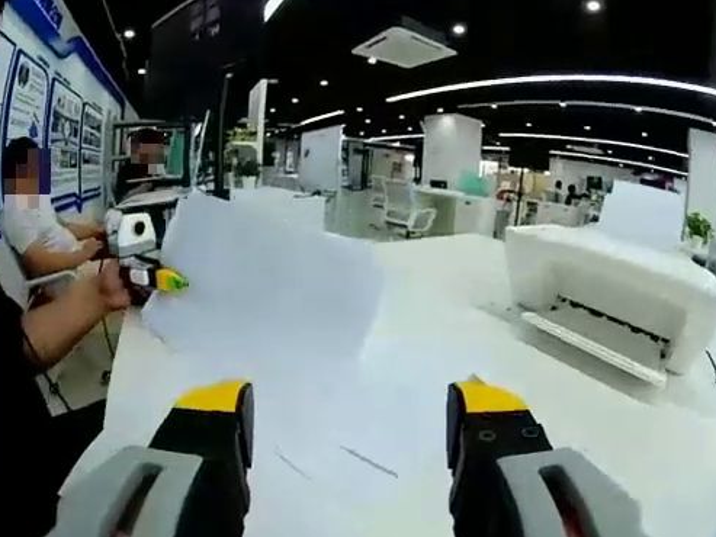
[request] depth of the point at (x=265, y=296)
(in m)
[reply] About 0.344 m.
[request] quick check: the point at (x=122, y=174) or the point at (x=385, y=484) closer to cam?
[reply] The point at (x=385, y=484).
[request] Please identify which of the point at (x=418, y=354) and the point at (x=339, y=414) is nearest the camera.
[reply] The point at (x=339, y=414).
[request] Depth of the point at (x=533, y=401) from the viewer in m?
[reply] About 0.279 m.
